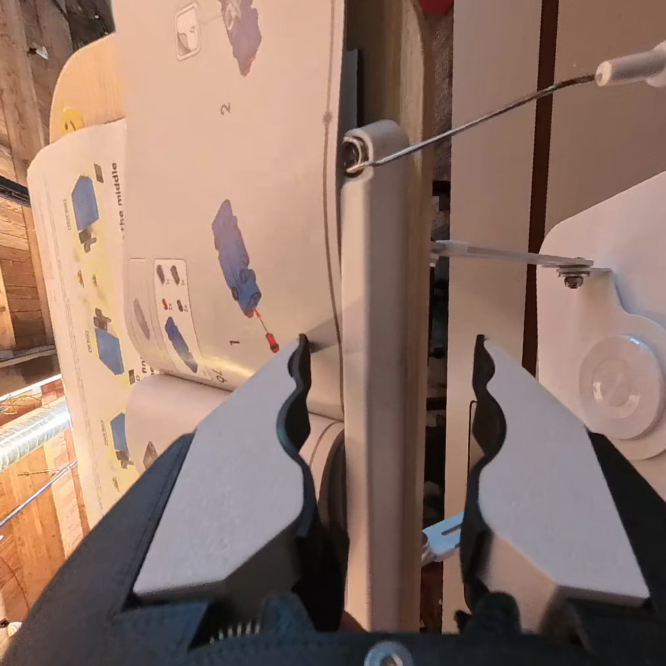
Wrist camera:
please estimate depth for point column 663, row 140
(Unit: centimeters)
20.5 centimeters.
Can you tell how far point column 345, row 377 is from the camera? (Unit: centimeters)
14.1 centimeters.
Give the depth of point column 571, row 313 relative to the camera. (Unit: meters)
0.262 meters.
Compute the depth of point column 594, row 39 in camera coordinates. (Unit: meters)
0.256 meters.
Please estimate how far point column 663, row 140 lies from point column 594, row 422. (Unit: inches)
6.3 inches.
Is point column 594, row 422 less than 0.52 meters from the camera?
Yep.
